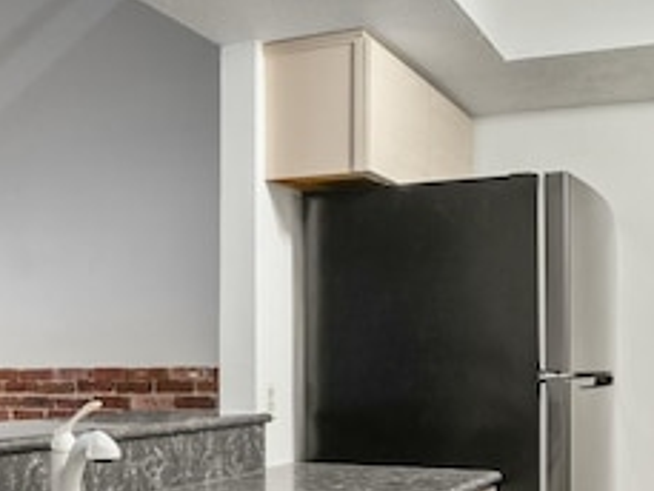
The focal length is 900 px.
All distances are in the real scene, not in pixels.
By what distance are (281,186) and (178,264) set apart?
0.76 metres

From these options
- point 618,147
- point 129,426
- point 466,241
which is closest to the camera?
point 129,426

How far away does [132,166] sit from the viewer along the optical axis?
3.54 meters

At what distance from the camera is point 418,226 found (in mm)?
2626

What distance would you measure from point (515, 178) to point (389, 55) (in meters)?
0.58

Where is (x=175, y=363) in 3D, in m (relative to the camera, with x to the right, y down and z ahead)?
(-0.55, 0.45, 3.35)

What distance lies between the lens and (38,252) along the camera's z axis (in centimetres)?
367

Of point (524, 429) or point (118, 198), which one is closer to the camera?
point (524, 429)

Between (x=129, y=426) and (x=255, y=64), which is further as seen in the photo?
(x=255, y=64)

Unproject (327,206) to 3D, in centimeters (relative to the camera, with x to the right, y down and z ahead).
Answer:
(1, -11, 279)

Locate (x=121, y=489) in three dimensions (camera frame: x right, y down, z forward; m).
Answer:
(-0.45, 0.54, 1.98)

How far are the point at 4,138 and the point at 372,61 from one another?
1.83 meters

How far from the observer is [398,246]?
2649 mm

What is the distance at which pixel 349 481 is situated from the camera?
2.25m

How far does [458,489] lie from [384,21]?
4.31 feet

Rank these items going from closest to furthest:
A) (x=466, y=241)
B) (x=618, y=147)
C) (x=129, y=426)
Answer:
(x=129, y=426) → (x=466, y=241) → (x=618, y=147)

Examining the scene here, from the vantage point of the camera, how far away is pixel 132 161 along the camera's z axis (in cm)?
354

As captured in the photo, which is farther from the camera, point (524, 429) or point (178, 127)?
point (178, 127)

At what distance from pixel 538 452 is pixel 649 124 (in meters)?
1.42

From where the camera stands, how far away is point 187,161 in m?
3.44

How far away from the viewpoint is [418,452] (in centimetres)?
254

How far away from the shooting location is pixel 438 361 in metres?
2.54

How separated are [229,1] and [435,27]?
1.92ft
